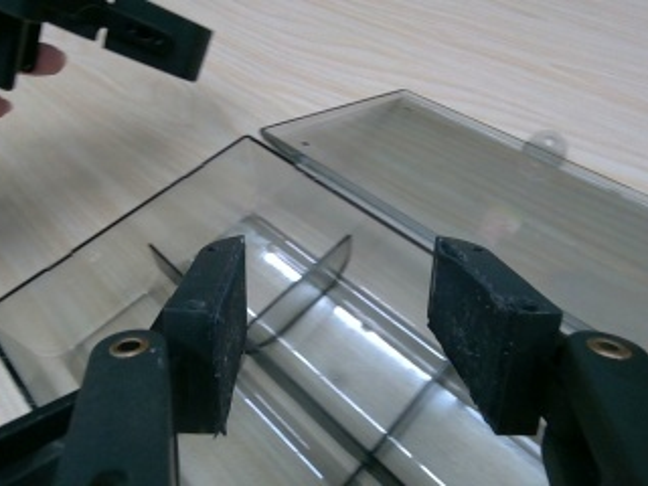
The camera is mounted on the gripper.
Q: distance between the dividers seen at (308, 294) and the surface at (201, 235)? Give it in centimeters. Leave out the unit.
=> 6.1
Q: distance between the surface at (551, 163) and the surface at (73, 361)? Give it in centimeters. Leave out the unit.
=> 24.9
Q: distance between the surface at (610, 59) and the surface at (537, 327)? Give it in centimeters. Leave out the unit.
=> 30.5
